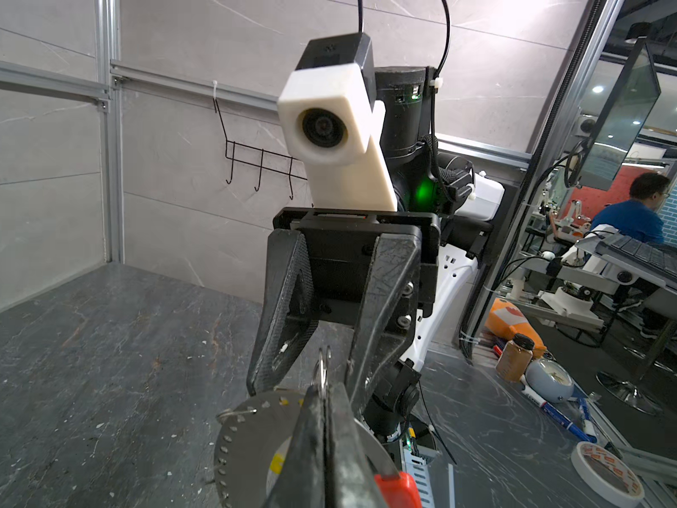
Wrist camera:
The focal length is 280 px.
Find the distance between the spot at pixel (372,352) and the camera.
12.0 cm from the camera.
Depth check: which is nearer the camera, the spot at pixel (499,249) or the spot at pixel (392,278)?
The spot at pixel (392,278) is nearer the lens.
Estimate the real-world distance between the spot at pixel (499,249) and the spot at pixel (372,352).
roughly 67.9 cm
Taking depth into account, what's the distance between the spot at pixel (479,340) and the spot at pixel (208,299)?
The distance is about 72.1 cm.
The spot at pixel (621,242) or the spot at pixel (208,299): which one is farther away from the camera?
Probably the spot at pixel (208,299).
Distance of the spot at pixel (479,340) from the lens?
Roughly 78.4 cm from the viewpoint.
